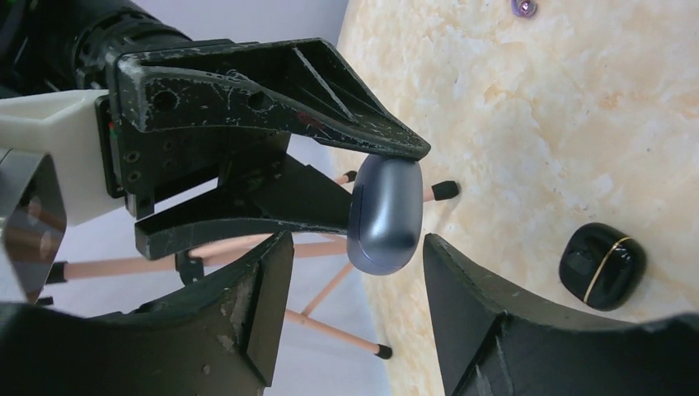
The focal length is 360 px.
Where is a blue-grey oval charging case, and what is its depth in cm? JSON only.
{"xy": [384, 227], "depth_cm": 14.9}
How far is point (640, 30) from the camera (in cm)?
21.3
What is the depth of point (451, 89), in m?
0.39
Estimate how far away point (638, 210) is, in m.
0.22
